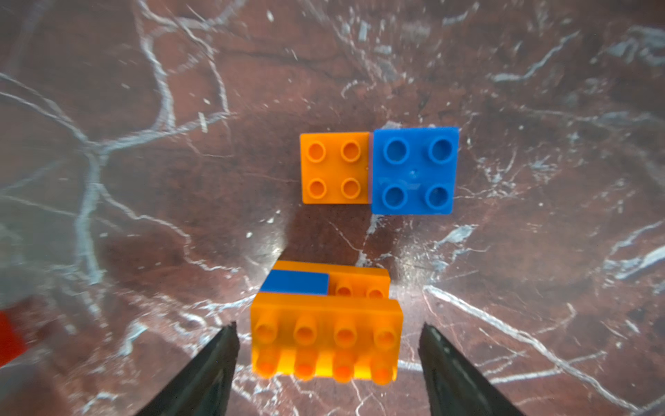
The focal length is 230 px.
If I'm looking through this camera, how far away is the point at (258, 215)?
About 5.2 inches from the camera.
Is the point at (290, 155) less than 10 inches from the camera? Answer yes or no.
Yes.
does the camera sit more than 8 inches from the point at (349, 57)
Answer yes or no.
No.
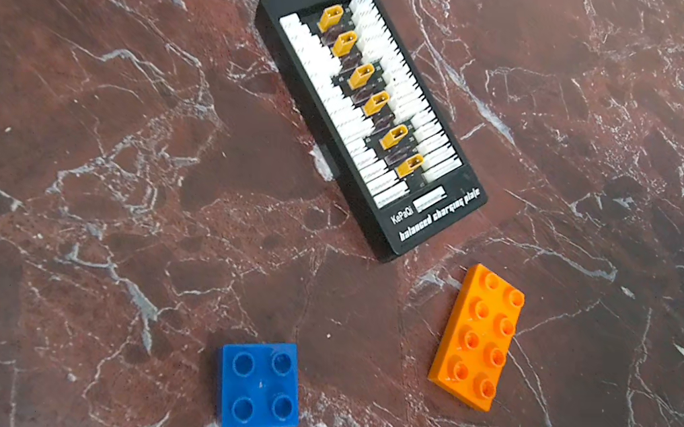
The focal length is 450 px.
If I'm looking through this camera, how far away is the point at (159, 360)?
About 7.2 inches from the camera.
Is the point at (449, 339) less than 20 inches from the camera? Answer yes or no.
Yes.
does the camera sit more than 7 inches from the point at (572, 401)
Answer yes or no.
Yes.
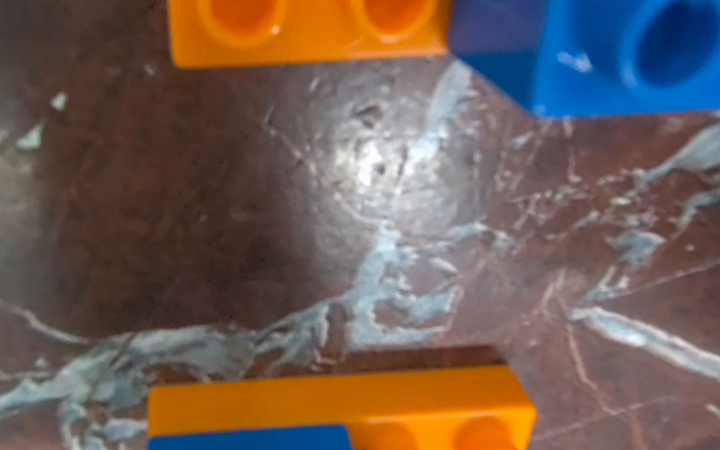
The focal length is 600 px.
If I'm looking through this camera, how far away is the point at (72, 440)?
About 3.9 inches from the camera.
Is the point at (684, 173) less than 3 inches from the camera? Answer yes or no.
No.
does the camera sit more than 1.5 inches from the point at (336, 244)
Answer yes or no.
Yes.
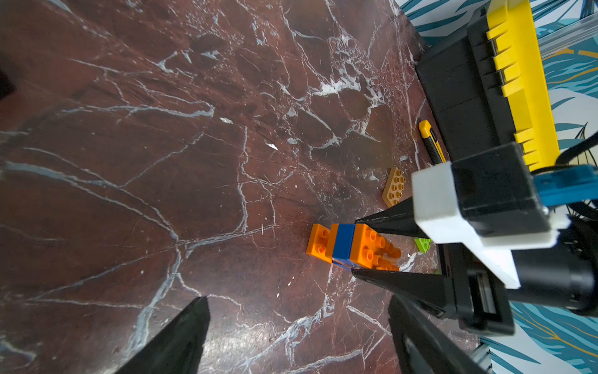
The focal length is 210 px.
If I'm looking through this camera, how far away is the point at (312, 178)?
About 9.7 inches from the camera.
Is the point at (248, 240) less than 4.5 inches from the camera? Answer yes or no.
No.
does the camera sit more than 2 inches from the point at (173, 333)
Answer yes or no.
Yes.
